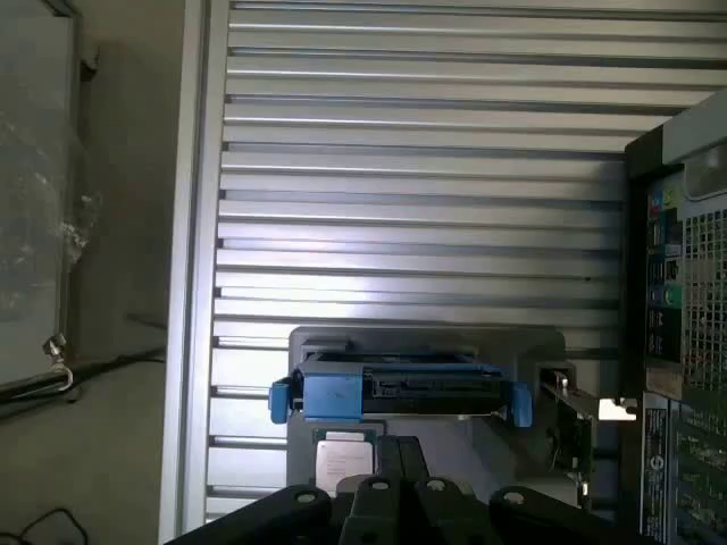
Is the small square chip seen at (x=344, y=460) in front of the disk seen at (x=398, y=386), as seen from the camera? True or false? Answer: False
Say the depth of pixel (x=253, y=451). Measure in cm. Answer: 35.3 cm
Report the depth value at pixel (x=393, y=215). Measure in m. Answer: 0.360 m
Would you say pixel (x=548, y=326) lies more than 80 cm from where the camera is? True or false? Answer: False
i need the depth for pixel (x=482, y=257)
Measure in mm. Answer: 356 mm
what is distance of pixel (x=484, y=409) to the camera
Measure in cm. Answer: 20.2 cm
